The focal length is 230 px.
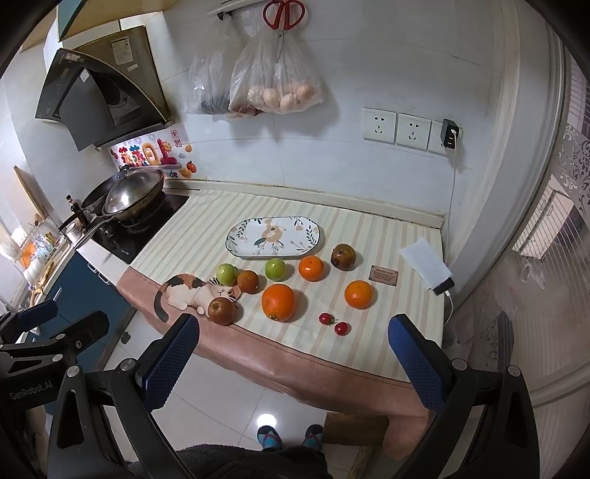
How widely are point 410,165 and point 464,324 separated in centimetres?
57.2

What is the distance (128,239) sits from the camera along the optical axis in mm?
789

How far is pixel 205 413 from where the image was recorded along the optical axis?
3.138ft

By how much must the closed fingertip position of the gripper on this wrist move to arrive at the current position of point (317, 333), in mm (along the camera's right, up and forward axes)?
(51, -145, 347)

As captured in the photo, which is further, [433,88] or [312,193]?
[312,193]

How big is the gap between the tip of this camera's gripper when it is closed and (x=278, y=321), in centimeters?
38.1

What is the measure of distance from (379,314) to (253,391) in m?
0.93

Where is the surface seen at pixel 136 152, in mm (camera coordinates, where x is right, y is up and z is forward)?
(-841, 525, 933)

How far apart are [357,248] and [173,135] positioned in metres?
0.84

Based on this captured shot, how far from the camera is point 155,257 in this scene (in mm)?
697

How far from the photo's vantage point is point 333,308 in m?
0.51

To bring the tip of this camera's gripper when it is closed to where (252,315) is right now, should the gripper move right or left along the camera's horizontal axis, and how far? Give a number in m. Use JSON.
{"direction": "left", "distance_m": 0.099}

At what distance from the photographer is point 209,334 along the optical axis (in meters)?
0.49

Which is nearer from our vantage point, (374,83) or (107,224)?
(374,83)

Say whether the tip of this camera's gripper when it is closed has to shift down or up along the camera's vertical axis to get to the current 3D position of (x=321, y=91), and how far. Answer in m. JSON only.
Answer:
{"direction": "up", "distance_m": 0.420}

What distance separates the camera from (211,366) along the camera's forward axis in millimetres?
1149

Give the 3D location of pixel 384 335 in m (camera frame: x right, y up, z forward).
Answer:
(0.200, -0.188, 0.448)

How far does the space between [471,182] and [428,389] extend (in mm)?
642

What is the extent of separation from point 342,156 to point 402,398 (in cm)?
63.3

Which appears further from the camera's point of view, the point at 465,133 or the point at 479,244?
the point at 479,244

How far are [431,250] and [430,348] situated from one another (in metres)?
0.58

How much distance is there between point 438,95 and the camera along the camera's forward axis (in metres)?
0.36

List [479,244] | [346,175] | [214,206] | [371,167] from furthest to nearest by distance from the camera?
[214,206] → [346,175] → [371,167] → [479,244]

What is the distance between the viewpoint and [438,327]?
0.43 metres

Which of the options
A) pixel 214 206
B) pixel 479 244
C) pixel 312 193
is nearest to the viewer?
pixel 479 244

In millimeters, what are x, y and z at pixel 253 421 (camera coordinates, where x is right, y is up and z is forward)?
(-211, -895, 935)

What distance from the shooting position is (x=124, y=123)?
675 millimetres
